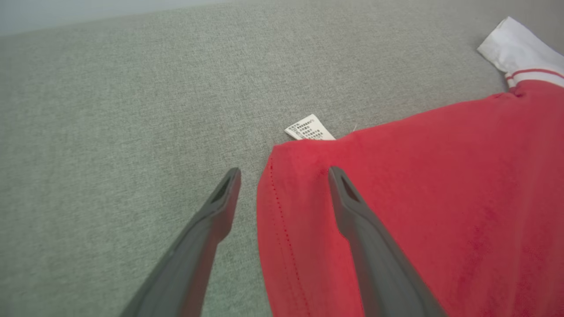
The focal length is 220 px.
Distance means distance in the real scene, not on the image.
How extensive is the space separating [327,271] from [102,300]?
11.1cm

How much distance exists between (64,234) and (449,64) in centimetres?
32.6

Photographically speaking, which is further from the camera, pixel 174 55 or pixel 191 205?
pixel 174 55

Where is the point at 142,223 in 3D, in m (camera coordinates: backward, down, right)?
(-0.111, 0.030, -0.074)

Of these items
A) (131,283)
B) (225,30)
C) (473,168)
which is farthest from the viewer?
(225,30)

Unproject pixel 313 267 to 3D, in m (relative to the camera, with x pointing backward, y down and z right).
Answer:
(-0.111, 0.053, 0.016)

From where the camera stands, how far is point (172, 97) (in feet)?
0.477

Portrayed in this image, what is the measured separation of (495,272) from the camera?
119mm

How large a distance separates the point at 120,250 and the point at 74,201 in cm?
4.0

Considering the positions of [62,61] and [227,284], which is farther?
[62,61]

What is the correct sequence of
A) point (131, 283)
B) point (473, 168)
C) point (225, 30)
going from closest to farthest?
1. point (131, 283)
2. point (473, 168)
3. point (225, 30)

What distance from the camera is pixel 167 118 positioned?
0.138 meters

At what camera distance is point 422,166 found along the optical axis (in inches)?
5.68

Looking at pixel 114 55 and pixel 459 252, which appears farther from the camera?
pixel 114 55

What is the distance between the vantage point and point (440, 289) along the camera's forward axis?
0.113m

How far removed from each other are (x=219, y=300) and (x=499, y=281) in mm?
159

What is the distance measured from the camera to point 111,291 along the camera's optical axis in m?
0.098

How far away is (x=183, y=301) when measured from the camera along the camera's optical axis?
0.055 meters

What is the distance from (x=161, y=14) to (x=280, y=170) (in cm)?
19.1

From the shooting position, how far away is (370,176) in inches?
5.36

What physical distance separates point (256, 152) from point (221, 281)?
0.243 feet

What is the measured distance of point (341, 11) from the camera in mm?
225

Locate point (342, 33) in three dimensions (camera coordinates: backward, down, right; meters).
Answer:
(-0.202, -0.129, 0.057)
